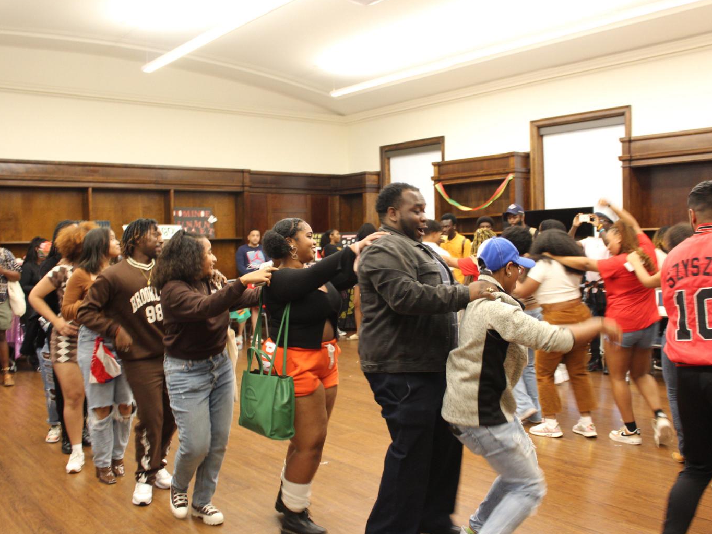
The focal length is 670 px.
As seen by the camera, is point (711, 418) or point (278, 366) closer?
point (711, 418)

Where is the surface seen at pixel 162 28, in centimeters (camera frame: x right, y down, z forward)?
(-256, -315, 897)

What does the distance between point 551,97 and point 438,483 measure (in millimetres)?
7867

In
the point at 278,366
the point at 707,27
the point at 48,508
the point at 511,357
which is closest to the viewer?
the point at 511,357

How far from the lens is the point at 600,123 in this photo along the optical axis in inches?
356

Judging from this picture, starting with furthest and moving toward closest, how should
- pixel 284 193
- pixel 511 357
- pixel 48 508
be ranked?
pixel 284 193 → pixel 48 508 → pixel 511 357

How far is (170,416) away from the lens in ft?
12.5

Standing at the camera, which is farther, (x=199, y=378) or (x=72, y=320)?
(x=72, y=320)

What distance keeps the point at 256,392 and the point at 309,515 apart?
2.42 ft

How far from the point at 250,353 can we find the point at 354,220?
9.53 meters

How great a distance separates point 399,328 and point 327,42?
755 cm

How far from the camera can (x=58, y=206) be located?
10.0 metres

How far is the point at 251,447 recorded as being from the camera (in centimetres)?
467

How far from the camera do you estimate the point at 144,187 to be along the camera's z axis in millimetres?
10540

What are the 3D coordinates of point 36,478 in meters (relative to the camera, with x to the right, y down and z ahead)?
(-1.94, 1.29, 4.17)

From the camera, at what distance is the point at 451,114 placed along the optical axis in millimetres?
10969

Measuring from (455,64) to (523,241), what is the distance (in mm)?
5006

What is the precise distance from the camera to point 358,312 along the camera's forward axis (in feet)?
24.8

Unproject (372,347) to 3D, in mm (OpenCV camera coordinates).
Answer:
(67, 314, 2639)

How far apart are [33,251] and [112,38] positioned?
349cm

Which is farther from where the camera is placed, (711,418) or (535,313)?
(535,313)

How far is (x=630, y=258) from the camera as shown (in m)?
3.77

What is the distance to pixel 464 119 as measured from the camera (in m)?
10.8
